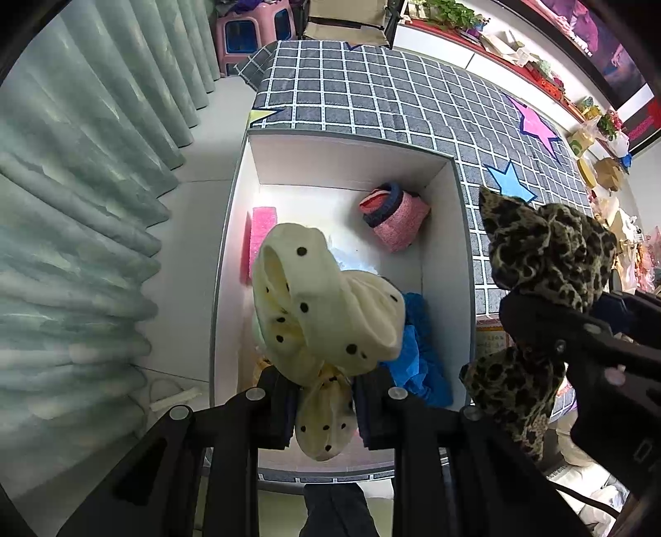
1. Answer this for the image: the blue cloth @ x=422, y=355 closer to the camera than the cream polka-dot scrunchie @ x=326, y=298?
no
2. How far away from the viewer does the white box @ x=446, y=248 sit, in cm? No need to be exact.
23 cm
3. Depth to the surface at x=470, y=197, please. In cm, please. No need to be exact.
31 cm
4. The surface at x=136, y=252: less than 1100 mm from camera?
yes
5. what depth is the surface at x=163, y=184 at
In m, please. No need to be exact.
0.76 m
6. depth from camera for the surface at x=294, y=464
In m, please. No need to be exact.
0.16 m
